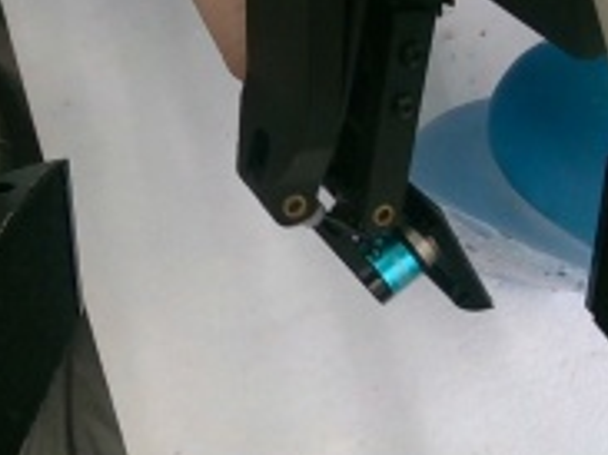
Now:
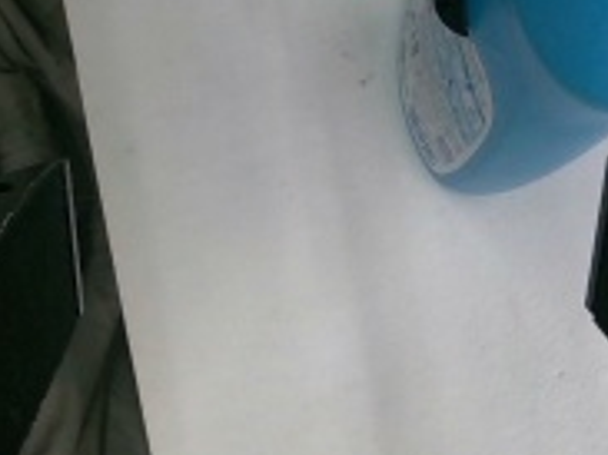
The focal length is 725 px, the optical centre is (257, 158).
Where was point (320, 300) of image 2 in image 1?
[266, 231]
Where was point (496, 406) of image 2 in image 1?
[441, 317]
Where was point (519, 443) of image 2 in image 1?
[465, 349]
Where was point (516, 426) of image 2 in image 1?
[461, 334]
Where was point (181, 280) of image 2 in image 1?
[129, 224]
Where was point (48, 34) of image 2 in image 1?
out of view
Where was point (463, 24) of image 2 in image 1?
moved
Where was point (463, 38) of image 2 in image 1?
moved
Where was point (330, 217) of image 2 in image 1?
hidden
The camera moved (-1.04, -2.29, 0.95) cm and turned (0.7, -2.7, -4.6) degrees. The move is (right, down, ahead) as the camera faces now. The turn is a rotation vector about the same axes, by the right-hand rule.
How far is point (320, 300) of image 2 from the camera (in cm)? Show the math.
Same point in image 1: (266, 231)
Lens distortion: small
With the camera's turn undone = (266, 231) rotated by (-0.7, 2.7, 4.6) degrees = (294, 242)
Shift in y = 242 - 300 = -58 px
Pixels from centre = 242 - 158 = 84 px
Depth = (focal length · move down - pixels from centre · move ahead) / shift = (725 · (-2.29) - 84 · 0.95) / (-58) = (-1660.25 - 79.8) / (-58) = -1740.05 / (-58) = 30.0 cm
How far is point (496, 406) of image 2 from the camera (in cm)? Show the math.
Same point in image 1: (441, 317)
Lens distortion: small
With the camera's turn undone = (441, 317) rotated by (-0.7, 2.7, 4.6) degrees = (464, 344)
Shift in y = 344 - 406 = -62 px
Pixels from centre = 344 - 158 = 186 px
Depth = (focal length · move down - pixels from centre · move ahead) / shift = (725 · (-2.29) - 186 · 0.95) / (-62) = (-1660.25 - 176.7) / (-62) = -1836.95 / (-62) = 29.6 cm
